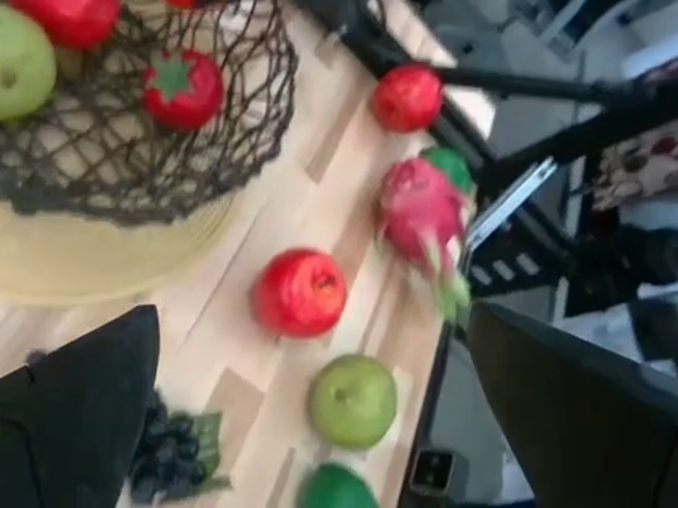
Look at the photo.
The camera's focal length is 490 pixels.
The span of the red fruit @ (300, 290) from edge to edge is eight centimetres.
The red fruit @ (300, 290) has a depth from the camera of forty centimetres.
